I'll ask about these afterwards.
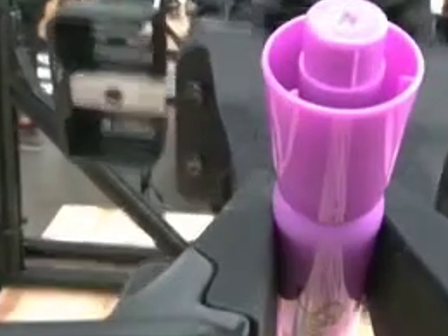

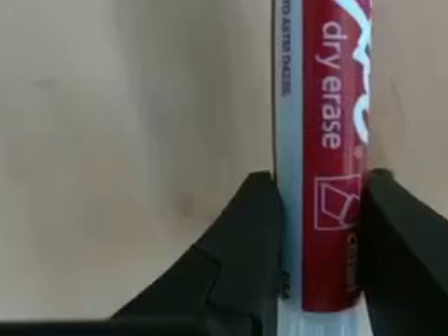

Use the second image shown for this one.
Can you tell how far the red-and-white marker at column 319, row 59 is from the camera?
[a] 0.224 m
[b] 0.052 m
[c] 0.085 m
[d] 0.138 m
[c] 0.085 m
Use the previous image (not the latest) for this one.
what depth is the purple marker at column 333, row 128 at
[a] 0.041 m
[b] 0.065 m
[b] 0.065 m
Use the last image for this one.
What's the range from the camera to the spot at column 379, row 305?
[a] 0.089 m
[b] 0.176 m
[a] 0.089 m
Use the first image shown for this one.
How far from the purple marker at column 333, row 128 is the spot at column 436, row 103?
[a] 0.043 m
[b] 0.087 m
[b] 0.087 m
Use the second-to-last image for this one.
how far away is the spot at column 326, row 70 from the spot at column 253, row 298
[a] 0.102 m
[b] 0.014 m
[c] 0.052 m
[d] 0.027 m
[d] 0.027 m
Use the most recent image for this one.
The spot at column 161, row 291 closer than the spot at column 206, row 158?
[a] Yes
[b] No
[a] Yes
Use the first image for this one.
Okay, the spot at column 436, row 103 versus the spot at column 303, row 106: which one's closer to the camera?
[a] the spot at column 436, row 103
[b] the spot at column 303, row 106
[b] the spot at column 303, row 106
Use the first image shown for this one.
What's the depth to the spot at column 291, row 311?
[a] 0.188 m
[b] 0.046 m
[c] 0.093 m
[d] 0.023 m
[c] 0.093 m
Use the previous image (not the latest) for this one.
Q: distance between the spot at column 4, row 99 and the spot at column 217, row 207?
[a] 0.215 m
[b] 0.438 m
[b] 0.438 m
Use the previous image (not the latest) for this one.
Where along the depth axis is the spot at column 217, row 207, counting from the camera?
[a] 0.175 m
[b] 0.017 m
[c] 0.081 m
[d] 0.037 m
[a] 0.175 m
